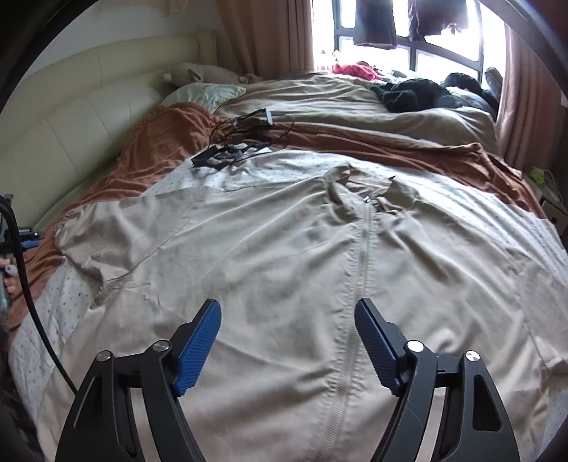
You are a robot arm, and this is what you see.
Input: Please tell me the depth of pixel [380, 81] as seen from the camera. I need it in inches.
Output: The depth is 39.7in.
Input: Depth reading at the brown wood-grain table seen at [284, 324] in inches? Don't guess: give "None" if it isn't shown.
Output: None
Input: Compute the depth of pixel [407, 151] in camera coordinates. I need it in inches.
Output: About 21.3in.
